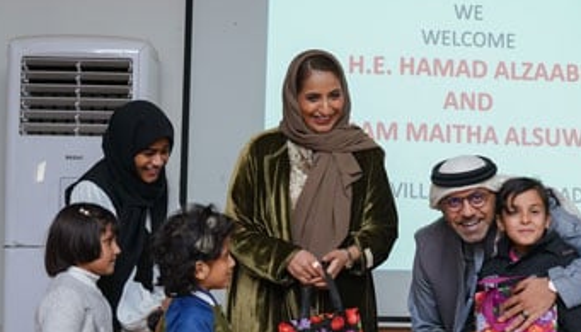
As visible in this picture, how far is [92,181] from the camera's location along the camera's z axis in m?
2.88

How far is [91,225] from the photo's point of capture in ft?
8.63

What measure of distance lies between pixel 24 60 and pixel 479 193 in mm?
1922

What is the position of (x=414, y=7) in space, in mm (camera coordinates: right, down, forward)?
(480, -610, 4421)

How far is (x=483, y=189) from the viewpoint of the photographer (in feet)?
9.44

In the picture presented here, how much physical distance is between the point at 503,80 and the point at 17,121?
1810 millimetres

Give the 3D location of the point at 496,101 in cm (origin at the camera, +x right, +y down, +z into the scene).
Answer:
(80, -25, 440)

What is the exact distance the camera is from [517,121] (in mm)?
4395

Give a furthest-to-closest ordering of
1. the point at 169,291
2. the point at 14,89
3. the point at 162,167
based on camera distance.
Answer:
the point at 14,89 → the point at 162,167 → the point at 169,291

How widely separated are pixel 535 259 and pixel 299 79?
2.84ft

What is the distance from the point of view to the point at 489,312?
278 centimetres

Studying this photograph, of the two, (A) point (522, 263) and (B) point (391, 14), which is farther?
(B) point (391, 14)

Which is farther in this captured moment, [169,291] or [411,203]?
[411,203]

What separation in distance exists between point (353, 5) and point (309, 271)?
164 cm

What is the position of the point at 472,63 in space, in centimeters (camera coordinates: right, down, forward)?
(71, -40, 442)

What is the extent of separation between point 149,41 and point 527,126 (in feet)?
4.84

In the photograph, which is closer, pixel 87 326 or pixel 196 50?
pixel 87 326

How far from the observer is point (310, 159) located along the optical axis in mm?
3277

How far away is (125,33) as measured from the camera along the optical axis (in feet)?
14.5

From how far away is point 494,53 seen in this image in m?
4.43

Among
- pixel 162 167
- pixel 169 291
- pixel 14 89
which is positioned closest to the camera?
pixel 169 291

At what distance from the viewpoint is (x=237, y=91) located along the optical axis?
14.3 feet

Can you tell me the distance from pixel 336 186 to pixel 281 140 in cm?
21
